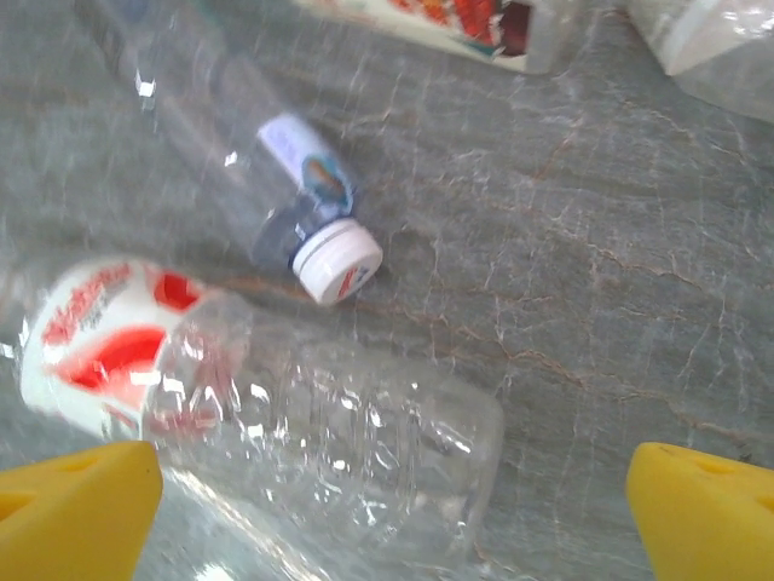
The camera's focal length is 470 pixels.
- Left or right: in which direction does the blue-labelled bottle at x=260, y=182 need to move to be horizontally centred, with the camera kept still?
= right
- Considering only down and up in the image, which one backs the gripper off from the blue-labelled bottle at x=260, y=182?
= down
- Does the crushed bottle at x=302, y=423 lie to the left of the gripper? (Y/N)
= Y
